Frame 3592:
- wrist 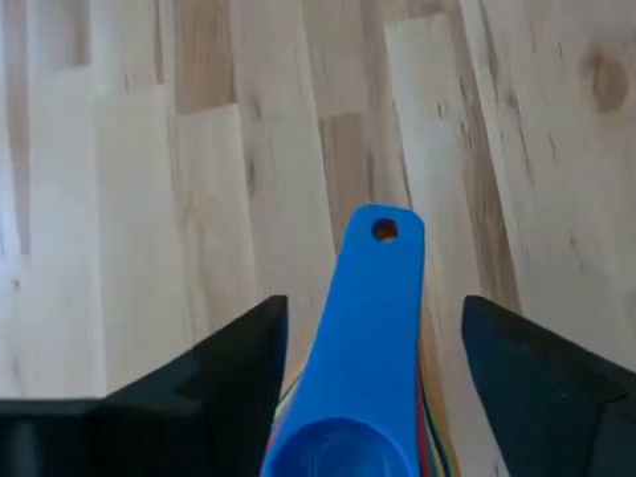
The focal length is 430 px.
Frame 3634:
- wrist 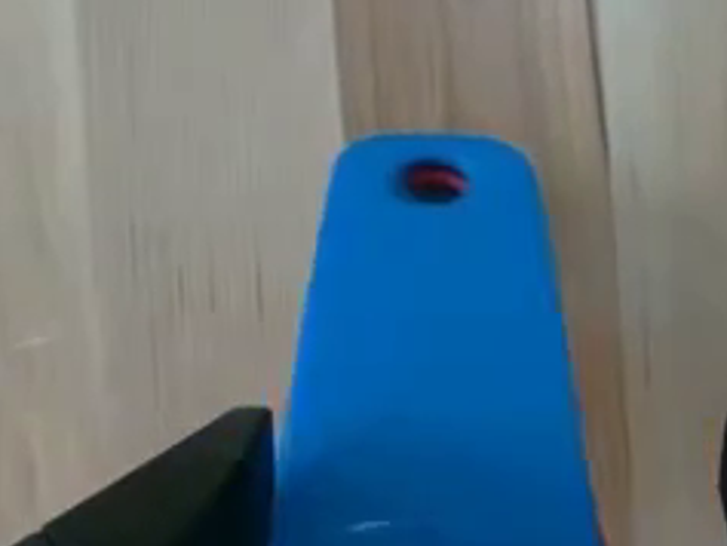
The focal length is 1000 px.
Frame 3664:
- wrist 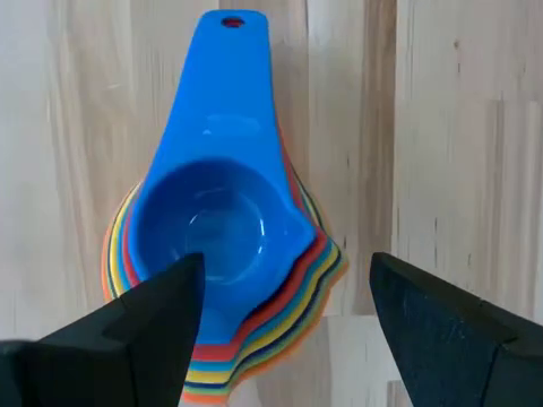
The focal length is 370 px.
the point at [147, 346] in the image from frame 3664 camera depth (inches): 2.5
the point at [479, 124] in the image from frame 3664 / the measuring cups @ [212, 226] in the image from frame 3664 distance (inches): 6.1
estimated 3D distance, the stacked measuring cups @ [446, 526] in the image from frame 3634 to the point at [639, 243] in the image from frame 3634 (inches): 3.2
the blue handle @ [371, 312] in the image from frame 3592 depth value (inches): 6.0
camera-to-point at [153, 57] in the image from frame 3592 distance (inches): 10.5
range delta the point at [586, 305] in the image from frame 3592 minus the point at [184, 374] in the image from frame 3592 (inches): 5.3
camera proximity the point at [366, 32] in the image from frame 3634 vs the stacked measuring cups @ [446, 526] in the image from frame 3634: stacked measuring cups @ [446, 526] in the image from frame 3634
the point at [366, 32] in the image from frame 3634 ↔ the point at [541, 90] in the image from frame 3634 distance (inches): 1.2
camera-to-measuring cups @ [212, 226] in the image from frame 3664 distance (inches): 4.8
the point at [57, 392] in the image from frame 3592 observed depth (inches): 9.6
